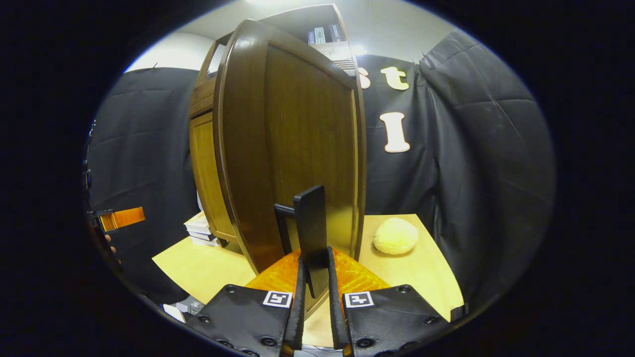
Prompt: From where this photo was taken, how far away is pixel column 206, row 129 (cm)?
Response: 37.5

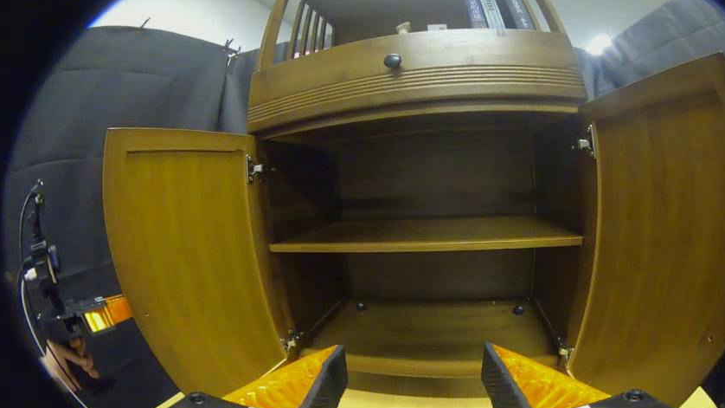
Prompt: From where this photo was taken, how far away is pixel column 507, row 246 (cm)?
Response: 36.0

